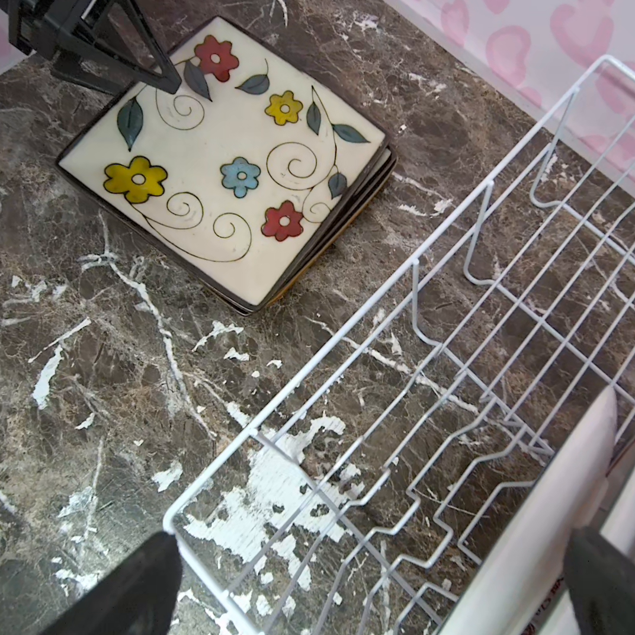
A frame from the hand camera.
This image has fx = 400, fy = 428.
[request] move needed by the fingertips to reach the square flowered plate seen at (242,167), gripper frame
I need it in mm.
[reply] left: 114, up: 44, forward: 327
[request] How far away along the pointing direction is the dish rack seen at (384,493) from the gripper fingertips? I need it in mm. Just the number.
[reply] 171
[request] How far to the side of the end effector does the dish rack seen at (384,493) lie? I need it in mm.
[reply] right: 14
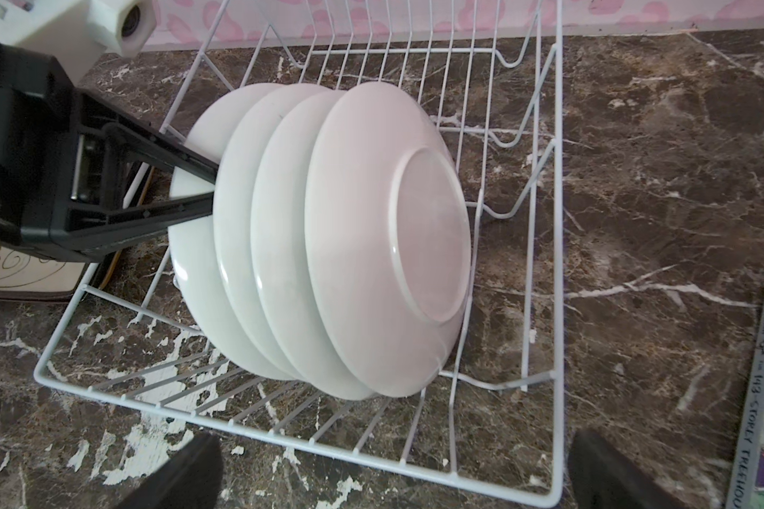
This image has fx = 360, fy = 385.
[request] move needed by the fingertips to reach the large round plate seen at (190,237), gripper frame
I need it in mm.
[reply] left: 104, up: 7, forward: 110
